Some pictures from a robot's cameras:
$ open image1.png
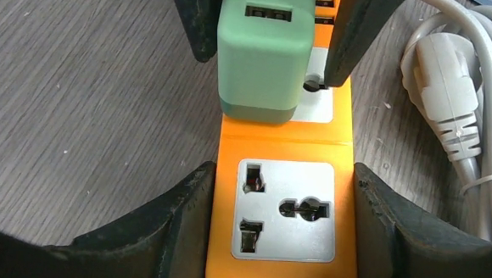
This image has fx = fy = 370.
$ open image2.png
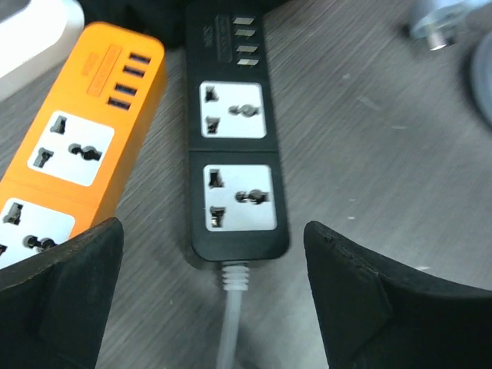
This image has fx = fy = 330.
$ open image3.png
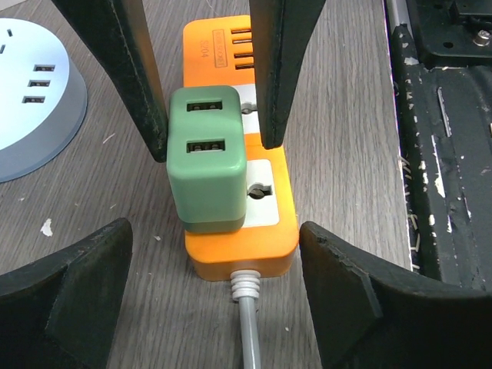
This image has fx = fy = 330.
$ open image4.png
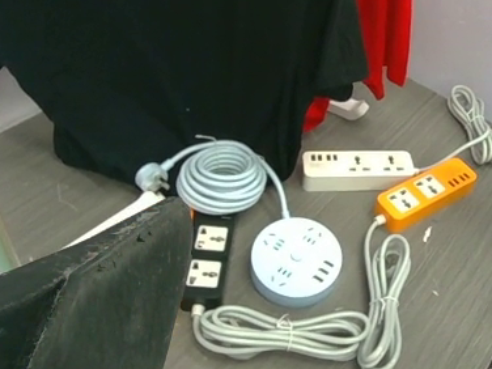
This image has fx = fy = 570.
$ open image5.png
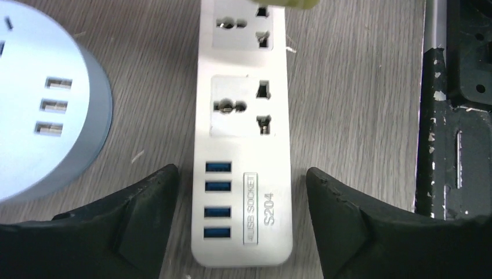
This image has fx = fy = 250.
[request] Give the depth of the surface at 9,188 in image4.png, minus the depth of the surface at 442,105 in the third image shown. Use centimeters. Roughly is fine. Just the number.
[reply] 58
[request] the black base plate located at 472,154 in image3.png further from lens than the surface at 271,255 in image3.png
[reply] yep
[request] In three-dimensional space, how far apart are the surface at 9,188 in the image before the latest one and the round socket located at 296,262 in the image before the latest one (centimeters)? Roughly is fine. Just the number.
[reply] 38
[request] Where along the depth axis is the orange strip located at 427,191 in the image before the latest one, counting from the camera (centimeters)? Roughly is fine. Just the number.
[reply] 75
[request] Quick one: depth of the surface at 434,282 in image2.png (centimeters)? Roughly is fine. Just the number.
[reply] 8
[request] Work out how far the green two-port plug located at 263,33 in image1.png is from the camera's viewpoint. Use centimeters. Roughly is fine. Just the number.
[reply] 9
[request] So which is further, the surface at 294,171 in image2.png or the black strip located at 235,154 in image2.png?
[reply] surface at 294,171 in image2.png
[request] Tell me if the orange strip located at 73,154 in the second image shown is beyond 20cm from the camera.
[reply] nope
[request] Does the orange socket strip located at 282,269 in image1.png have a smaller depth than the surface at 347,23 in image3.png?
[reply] yep
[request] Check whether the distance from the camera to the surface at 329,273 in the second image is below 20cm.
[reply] yep
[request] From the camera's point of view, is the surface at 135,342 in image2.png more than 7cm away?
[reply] yep
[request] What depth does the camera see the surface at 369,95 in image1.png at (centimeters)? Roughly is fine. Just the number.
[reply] 17
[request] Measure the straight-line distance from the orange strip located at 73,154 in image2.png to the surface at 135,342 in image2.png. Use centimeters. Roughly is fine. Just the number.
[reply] 10
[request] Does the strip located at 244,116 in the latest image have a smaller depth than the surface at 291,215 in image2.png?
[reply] yep
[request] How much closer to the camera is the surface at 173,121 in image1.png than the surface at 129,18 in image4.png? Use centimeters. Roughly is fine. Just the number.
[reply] 48
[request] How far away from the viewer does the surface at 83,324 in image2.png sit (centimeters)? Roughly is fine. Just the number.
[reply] 10
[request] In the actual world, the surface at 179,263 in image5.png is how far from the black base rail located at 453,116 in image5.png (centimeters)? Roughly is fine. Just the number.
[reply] 20
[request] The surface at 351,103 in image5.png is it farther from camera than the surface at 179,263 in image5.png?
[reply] yep
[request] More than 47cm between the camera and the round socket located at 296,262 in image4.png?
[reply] yep
